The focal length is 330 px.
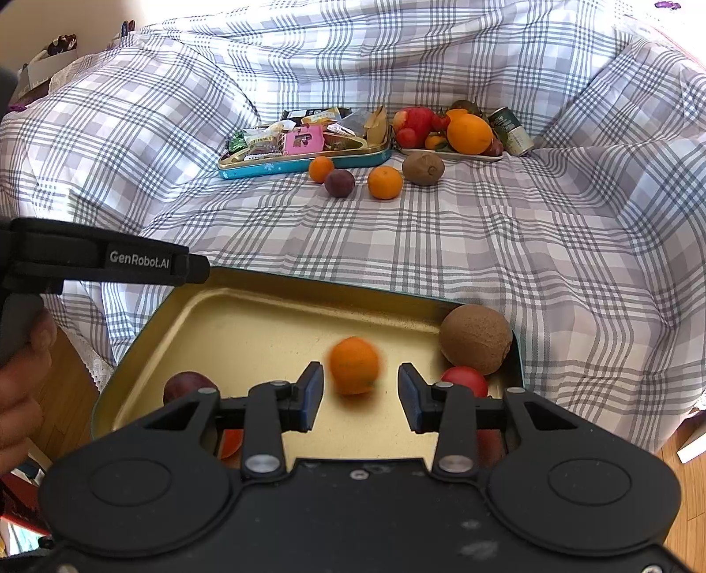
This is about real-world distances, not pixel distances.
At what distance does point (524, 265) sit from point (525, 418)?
10.38 inches

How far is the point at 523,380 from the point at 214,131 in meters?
0.649

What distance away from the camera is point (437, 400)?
0.098 m

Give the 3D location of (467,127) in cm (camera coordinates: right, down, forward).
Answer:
(15.9, -24.8, 43.4)

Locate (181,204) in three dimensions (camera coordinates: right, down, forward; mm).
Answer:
(-290, -140, 460)

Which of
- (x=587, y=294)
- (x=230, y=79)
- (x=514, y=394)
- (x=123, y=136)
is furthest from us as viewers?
(x=230, y=79)

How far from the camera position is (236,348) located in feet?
0.899

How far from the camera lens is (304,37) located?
506 mm

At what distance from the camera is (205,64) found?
0.517 m

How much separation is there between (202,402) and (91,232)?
62mm

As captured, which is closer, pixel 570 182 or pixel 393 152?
pixel 570 182

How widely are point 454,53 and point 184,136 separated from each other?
51.2 cm

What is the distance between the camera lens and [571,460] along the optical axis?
0.051 m

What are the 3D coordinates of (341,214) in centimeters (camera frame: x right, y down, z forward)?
(-2.4, -9.2, 38.7)

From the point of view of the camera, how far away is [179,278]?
5.11 inches

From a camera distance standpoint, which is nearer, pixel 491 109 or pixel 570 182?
pixel 570 182

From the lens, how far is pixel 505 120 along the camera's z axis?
49.7 cm

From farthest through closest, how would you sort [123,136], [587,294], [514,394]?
[123,136] → [587,294] → [514,394]

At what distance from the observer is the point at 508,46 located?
0.411m

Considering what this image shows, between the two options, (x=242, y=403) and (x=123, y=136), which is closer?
(x=242, y=403)

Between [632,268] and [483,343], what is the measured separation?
8.85 inches

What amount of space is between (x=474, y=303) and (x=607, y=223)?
24.2 cm

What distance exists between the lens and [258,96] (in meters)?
0.596
